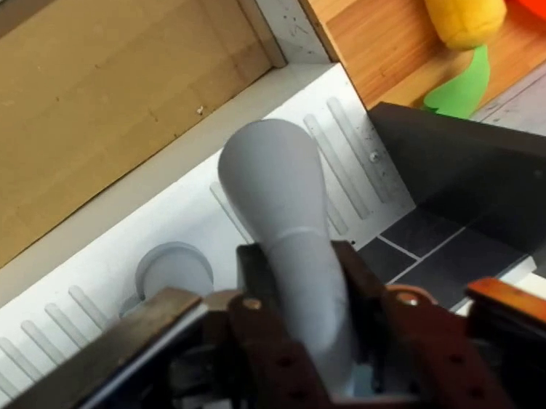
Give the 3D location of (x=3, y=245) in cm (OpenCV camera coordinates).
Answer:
(-20.9, 3.1, 39.2)

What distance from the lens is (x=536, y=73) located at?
364 millimetres

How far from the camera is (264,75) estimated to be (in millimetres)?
429

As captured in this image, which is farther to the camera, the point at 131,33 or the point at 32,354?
the point at 131,33

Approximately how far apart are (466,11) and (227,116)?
0.16 m

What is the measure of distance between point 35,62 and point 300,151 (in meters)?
0.27

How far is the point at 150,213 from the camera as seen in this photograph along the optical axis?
1.064 feet

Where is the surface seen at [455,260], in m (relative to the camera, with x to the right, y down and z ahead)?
(0.103, 0.032, 0.319)

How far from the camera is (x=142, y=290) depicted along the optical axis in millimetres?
328

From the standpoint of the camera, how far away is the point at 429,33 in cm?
34.6

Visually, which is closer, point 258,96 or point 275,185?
point 275,185

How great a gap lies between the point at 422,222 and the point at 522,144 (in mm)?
125

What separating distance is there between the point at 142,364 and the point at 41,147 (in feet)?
1.07

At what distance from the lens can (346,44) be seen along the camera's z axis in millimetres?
336

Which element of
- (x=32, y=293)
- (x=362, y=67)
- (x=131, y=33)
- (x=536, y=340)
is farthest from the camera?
(x=131, y=33)

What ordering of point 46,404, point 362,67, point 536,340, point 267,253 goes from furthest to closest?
point 362,67, point 267,253, point 536,340, point 46,404

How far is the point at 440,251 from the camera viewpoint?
333 mm

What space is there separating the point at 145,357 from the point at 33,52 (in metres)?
0.33

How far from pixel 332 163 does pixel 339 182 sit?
15 millimetres

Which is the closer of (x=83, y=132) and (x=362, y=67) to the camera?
(x=362, y=67)

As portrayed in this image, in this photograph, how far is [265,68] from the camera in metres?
0.43

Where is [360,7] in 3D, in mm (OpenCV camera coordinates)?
(51, -117, 330)

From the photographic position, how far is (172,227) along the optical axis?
33.1 centimetres
